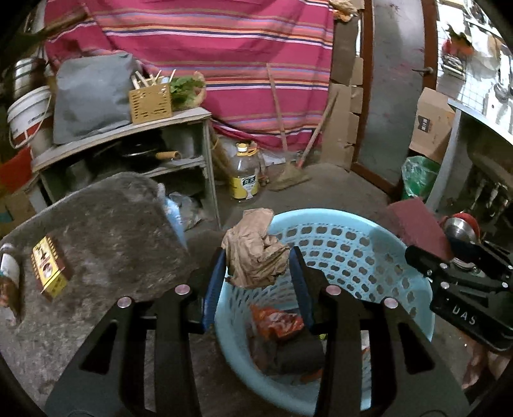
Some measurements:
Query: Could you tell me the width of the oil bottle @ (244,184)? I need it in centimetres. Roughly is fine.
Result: 14 cm
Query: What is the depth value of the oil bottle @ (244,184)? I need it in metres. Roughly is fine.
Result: 1.04 m
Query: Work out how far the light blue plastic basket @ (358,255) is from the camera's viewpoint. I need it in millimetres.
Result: 269 mm
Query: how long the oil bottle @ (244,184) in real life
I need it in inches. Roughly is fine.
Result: 12 in
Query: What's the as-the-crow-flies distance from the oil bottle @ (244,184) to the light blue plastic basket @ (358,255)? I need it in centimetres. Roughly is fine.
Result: 83 cm
